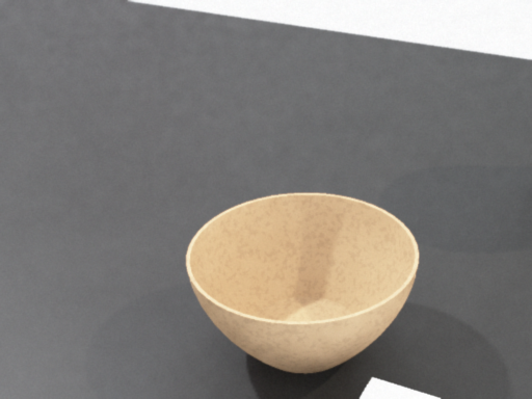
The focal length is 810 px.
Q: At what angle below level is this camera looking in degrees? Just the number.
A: 30
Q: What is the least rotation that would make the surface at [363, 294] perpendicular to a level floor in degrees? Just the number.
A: 37
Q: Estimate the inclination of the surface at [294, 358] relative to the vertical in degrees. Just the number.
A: 30
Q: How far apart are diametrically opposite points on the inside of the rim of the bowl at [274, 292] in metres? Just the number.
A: 0.079
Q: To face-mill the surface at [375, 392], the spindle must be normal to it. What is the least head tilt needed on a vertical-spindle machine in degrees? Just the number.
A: 0
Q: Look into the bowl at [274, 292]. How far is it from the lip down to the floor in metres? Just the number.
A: 0.036
